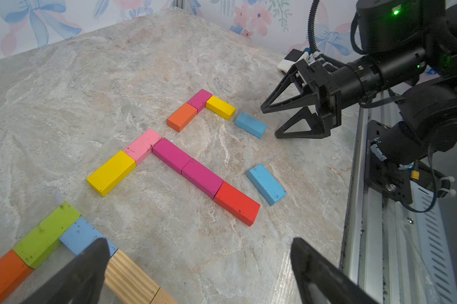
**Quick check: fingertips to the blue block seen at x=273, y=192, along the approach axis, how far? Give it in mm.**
About 157 millimeters.

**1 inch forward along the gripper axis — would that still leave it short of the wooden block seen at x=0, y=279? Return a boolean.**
true

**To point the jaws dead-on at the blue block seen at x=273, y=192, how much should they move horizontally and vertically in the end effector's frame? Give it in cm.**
Aligning the claw with the blue block seen at x=273, y=192 in the end effector's frame takes 10.9 centimeters to the right and 11.1 centimeters down.

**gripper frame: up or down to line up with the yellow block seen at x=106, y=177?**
Shift down.

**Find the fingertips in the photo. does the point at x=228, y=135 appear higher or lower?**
In the photo, the point at x=228, y=135 appears higher than the fingertips.

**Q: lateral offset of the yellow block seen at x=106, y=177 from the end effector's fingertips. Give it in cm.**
About 12.9 centimeters to the left, I think.

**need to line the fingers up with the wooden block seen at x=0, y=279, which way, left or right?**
The answer is left.

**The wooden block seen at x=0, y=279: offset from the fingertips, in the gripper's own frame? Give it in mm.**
Move 194 millimeters to the left, 112 millimeters down and 44 millimeters forward.

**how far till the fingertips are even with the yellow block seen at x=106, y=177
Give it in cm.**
14.9 centimeters along the approach axis.

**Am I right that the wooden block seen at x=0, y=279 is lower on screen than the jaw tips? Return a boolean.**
True.

